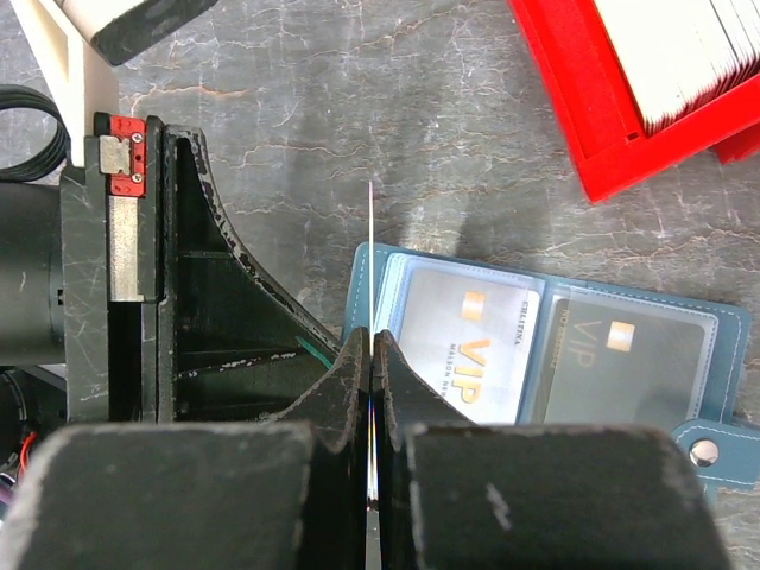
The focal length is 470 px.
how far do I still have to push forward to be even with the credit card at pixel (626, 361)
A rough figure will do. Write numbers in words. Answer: Fourteen millimetres
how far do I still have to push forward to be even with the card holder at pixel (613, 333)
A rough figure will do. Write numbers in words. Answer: Twenty-five millimetres
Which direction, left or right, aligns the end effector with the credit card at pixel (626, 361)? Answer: Right
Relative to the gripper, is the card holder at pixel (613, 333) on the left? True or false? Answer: False
